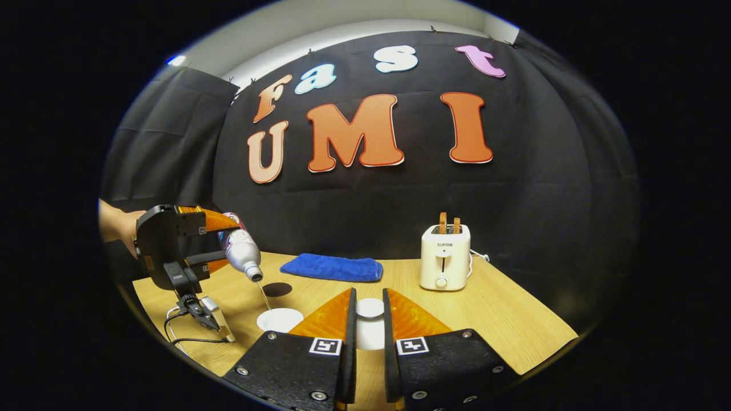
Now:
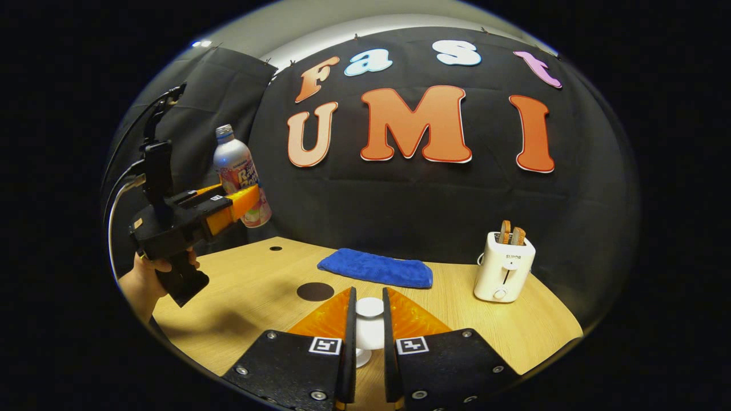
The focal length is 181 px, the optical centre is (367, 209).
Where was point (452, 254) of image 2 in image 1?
[399, 249]
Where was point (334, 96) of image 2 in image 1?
[286, 114]
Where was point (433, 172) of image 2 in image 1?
[372, 176]
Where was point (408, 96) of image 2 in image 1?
[346, 109]
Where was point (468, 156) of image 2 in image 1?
[400, 158]
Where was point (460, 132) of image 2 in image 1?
[391, 136]
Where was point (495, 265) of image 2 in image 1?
[430, 254]
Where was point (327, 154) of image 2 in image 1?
[281, 169]
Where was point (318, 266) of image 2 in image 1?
[281, 269]
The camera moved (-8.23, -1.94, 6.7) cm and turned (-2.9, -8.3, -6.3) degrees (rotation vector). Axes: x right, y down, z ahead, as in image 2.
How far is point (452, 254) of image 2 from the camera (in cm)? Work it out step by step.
Same point in image 1: (399, 249)
Lens distortion: too large to triangulate
Estimated depth ≈ 51.8 cm
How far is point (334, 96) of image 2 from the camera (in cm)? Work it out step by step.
Same point in image 1: (286, 114)
Lens distortion: too large to triangulate
Estimated depth ≈ 62.0 cm
